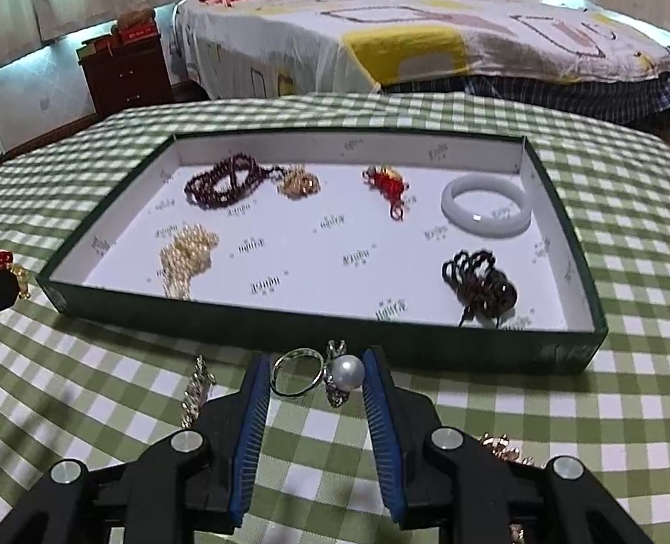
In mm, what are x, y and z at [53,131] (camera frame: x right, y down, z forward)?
(-1752, -879, 1993)

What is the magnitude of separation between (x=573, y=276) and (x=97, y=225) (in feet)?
1.064

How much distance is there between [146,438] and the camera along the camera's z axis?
17.1 centimetres

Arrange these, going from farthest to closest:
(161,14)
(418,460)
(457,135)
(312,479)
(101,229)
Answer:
1. (161,14)
2. (457,135)
3. (101,229)
4. (312,479)
5. (418,460)

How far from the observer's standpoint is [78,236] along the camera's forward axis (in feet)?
0.823

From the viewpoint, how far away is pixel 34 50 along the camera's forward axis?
1.554 meters

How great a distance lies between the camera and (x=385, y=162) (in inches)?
13.40

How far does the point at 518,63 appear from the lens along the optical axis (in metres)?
0.634

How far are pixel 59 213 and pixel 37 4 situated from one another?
220.2cm

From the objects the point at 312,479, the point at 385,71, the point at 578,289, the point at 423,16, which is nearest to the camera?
the point at 312,479

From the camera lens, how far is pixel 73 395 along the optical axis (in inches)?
7.44

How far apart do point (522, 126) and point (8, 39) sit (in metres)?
2.533

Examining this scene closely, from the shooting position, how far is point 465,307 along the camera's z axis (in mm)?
220

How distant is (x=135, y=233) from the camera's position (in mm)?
297

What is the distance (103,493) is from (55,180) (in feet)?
1.601

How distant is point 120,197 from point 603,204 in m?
0.404

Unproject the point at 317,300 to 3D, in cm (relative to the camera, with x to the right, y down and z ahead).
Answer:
(-1.0, 1.6, 23.2)

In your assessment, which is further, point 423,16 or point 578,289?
point 423,16

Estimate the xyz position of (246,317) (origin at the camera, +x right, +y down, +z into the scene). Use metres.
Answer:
(-0.041, 0.022, 0.188)

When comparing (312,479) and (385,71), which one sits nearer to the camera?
(312,479)

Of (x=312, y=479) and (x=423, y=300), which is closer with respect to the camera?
(x=312, y=479)

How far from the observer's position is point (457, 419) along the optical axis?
0.565 feet

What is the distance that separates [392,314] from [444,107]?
0.368 m
